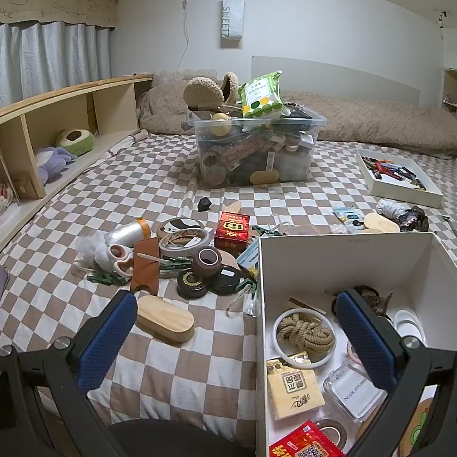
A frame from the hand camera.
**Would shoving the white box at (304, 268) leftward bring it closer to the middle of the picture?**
Yes.

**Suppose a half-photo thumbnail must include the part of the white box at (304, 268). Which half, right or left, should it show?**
Right.

